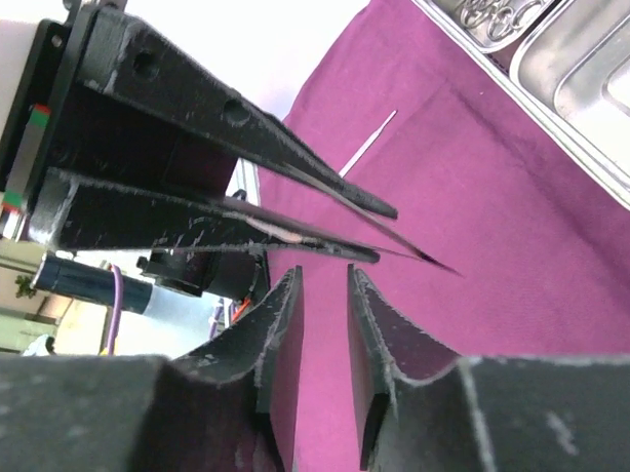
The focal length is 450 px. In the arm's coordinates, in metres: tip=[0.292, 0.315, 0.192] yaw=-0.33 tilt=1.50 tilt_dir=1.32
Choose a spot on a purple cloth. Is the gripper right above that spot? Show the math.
Purple cloth: at (586, 282)
Spot straight below the gripper: (563, 373)
Gap right in the picture ≈ 0.027 m
Gap up in the picture ≈ 0.046 m
Picture right, in the arm's axes = (cos(yaw), sin(yaw)) = (cos(-0.33), sin(-0.33)) = (0.946, -0.324)
Picture up, in the arm's axes = (-sin(yaw), cos(yaw)) = (0.324, 0.946)
Move = gap right × picture right + gap up × picture up = 0.027 × (0.946, -0.324) + 0.046 × (0.324, 0.946) = (0.040, 0.035) m
New position = tip + move = (0.292, 0.315) + (0.040, 0.035) = (0.332, 0.350) m
Distance to move = √(0.040² + 0.035²) = 0.053 m
Lined up (within 0.02 m)? 0.053 ≥ 0.02, so no
